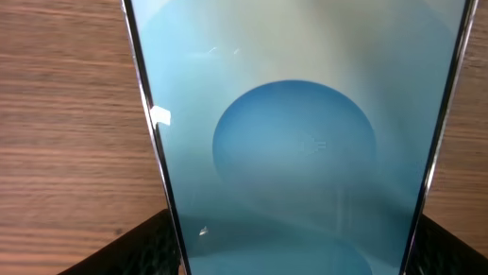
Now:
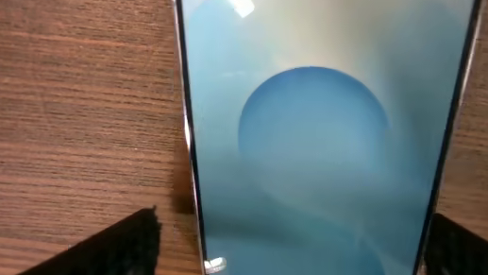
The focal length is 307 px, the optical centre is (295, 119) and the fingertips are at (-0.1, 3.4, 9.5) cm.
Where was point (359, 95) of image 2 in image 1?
[343, 107]
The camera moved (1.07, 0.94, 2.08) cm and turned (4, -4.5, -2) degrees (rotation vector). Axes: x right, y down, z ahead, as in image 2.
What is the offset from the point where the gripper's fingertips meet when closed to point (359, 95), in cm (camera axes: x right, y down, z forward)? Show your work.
Match in image 1: (343, 107)
Lens distortion: small
With the camera's turn undone = (343, 107) rotated by (-4, 4.5, 2) degrees = (368, 131)
Shift in y = 131 - 95 = 36 px
Pixels from centre = 131 - 119 = 12 px
Depth = (focal length * move down - pixels from centre * move ahead) / shift = (307 * 0.94 - 12 * 2.08) / 36 = (288.58 - 24.96) / 36 = 263.62 / 36 = 7.3 cm
Right of the camera = (x - centre x) * depth / focal length = (359 - 295) * 7.3 / 307 = 1.5 cm
Down from the camera = (y - centre y) * depth / focal length = (95 - 119) * 7.3 / 307 = -0.6 cm
From the fingertips = (right, down, depth) - fingertips = (1.5, -0.6, 7.3) - (-0.1, 3.4, 9.5) = (1.6, -4.0, -2.2) cm
Would closing now pinch that exact spot? no
